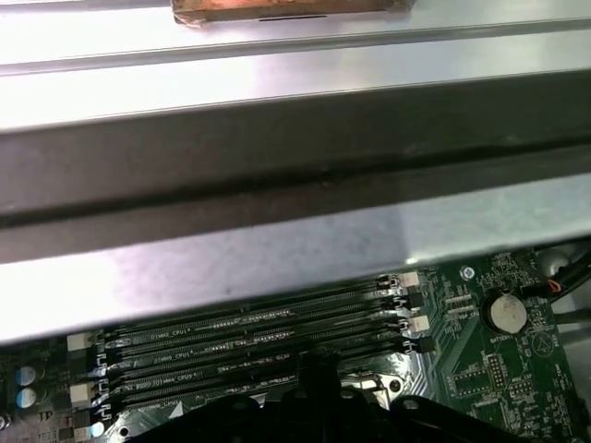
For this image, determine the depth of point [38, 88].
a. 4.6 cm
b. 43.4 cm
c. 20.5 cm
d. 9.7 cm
c. 20.5 cm
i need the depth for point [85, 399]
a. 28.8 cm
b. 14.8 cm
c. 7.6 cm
b. 14.8 cm
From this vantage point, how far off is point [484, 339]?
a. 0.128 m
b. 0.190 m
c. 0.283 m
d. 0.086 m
b. 0.190 m
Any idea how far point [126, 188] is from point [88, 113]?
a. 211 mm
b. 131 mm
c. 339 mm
a. 211 mm
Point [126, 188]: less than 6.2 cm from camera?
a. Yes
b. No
a. Yes
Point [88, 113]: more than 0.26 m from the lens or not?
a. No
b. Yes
a. No
